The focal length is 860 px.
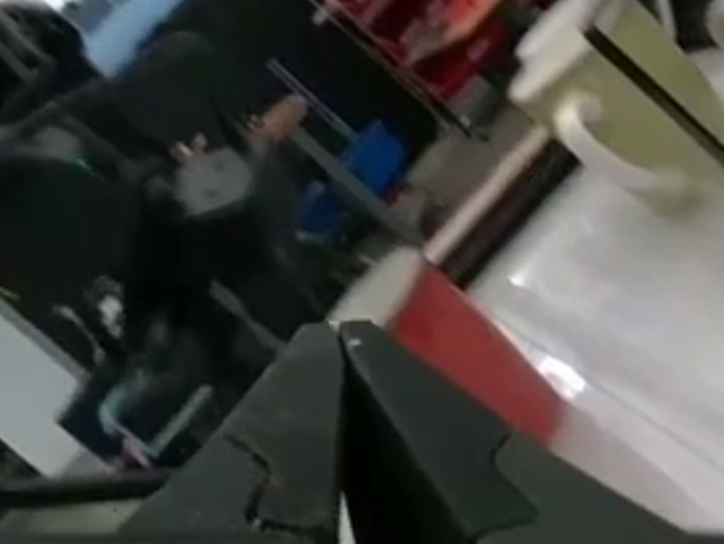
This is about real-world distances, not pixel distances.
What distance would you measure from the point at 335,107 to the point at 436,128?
484mm

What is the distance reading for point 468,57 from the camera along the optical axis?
347.6 centimetres

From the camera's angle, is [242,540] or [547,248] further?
[547,248]

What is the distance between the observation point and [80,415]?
267.5 centimetres

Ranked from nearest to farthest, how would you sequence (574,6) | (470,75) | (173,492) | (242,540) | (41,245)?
(242,540)
(173,492)
(41,245)
(574,6)
(470,75)

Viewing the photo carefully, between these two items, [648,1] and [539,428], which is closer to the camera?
[539,428]

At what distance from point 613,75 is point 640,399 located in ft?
0.60

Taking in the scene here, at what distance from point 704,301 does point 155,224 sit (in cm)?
29.0

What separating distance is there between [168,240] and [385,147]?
3.46 metres

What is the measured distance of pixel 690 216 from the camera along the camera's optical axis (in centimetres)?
55.3

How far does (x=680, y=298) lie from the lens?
1.635 ft

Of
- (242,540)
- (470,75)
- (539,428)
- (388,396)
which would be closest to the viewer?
(242,540)

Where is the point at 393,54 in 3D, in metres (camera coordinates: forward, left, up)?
(3.844, -0.136, 0.979)

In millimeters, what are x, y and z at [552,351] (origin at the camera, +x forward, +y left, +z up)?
(567, -118, -49)

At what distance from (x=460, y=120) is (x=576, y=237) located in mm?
3260

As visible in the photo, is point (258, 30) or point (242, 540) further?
point (258, 30)

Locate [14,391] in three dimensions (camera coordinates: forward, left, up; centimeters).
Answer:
(458.7, 192.3, -66.5)

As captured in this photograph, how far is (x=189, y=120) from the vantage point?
1.345 ft

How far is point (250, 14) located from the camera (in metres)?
4.11

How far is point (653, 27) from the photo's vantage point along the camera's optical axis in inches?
20.50

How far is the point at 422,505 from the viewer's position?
72 millimetres

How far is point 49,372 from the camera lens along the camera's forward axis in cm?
461.6

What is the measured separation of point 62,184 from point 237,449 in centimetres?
28.1
